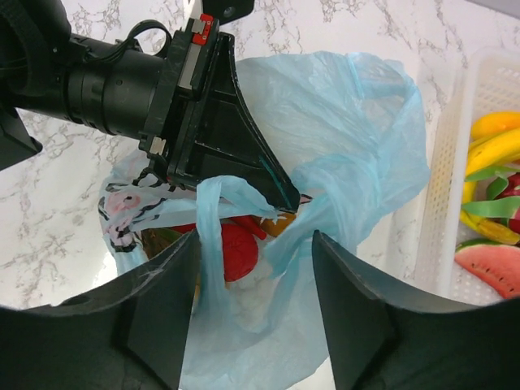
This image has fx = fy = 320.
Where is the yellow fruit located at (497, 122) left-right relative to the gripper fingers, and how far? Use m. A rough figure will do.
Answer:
right: 0.33 m
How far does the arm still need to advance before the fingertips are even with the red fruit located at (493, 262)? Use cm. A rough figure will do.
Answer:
11 cm
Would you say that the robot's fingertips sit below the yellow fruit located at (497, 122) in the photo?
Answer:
yes
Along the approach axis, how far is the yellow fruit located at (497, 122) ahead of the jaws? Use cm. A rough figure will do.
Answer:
27 cm
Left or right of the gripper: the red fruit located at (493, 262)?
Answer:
right
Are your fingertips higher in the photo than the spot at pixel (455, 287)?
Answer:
yes
